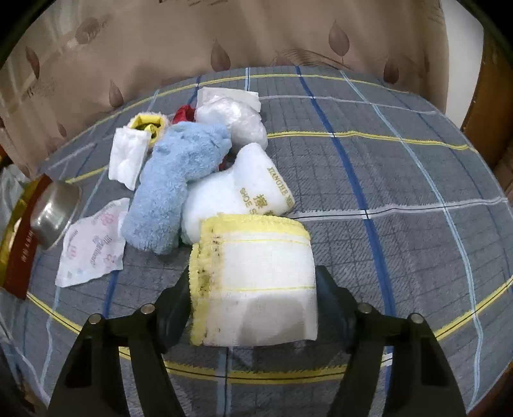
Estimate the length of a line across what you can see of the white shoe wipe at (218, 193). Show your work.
Real size ≈ 6.6 cm
Opposite edges: (184, 205), (280, 174)
Apparent size = sqrt((280 - 184)^2 + (205 - 174)^2) = 101 px
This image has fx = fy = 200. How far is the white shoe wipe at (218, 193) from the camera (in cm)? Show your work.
Depth = focal length * real size / apparent size = 200 * 6.6 / 101 = 13.1 cm
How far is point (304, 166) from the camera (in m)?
0.174
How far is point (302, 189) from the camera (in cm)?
15.9
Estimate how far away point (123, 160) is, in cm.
17.1
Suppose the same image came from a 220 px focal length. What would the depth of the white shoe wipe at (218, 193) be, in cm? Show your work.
Depth = focal length * real size / apparent size = 220 * 6.6 / 101 = 14.4 cm
